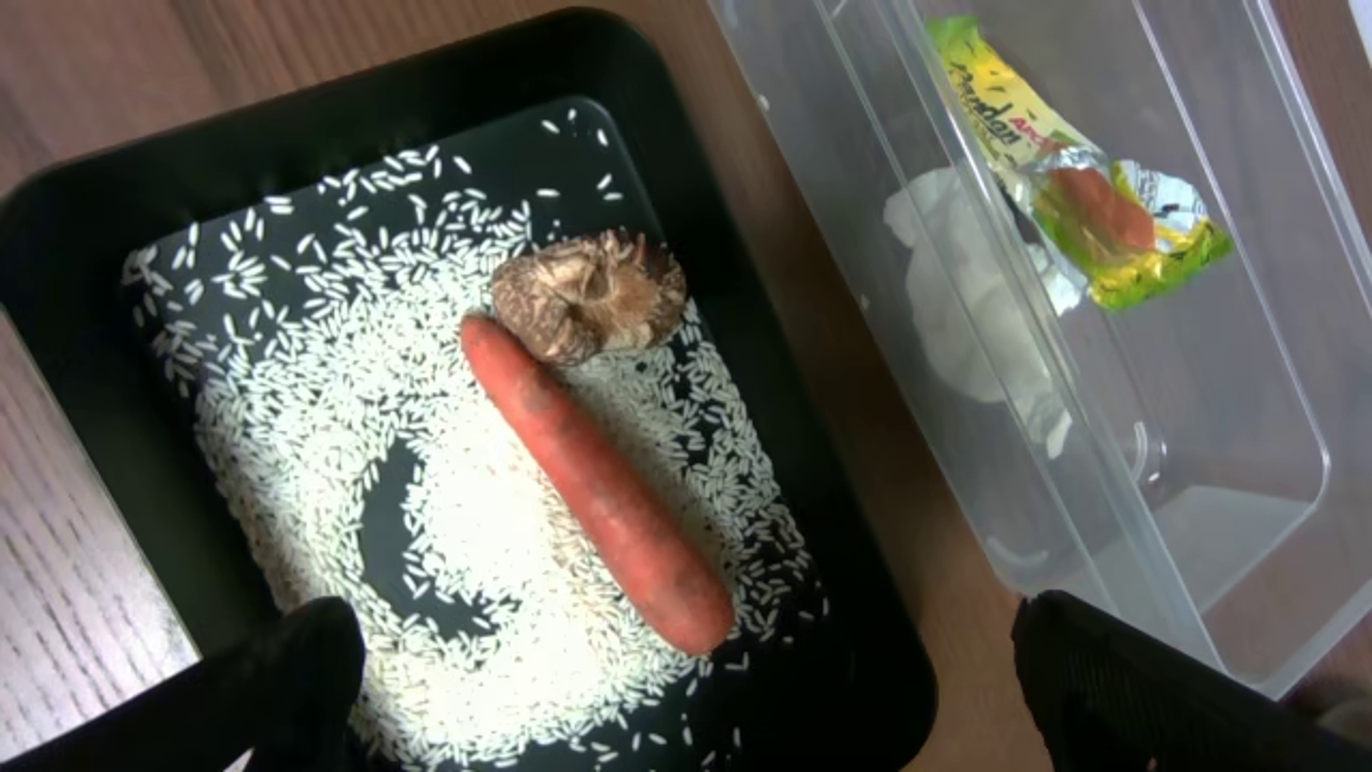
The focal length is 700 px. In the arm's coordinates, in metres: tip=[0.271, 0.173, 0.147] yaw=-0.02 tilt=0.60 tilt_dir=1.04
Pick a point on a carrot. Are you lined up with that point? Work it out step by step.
Carrot: at (601, 483)
Spot straight below the gripper: (546, 508)
Error right in the picture ≈ 0.014 m
Error up in the picture ≈ 0.010 m
Picture right, in the arm's axes = (cos(yaw), sin(yaw)) = (cos(-0.02), sin(-0.02)) = (1.000, -0.020)
Picture up, in the arm's axes = (-sin(yaw), cos(yaw)) = (0.020, 1.000)
Move = error right × picture right + error up × picture up = 0.014 × (1.000, -0.020) + 0.010 × (0.020, 1.000) = (0.014, 0.010) m
Goal = tip + move = (0.271, 0.173) + (0.014, 0.010) = (0.285, 0.183) m
Distance to move = √(0.014² + 0.010²) = 0.017 m
Lined up (within 0.02 m)? 0.017 < 0.02, so yes
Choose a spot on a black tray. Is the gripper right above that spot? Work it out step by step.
Black tray: at (88, 194)
Spot straight below the gripper: (546, 508)
Error right in the picture ≈ -0.125 m
Error up in the picture ≈ 0.089 m
Picture right, in the arm's axes = (cos(yaw), sin(yaw)) = (cos(-0.02), sin(-0.02)) = (1.000, -0.020)
Picture up, in the arm's axes = (-sin(yaw), cos(yaw)) = (0.020, 1.000)
Move = error right × picture right + error up × picture up = -0.125 × (1.000, -0.020) + 0.089 × (0.020, 1.000) = (-0.123, 0.091) m
Goal = tip + move = (0.271, 0.173) + (-0.123, 0.091) = (0.148, 0.264) m
Distance to move = √((-0.123)² + 0.091²) = 0.153 m
Lined up (within 0.02 m)? 0.153 ≥ 0.02, so no
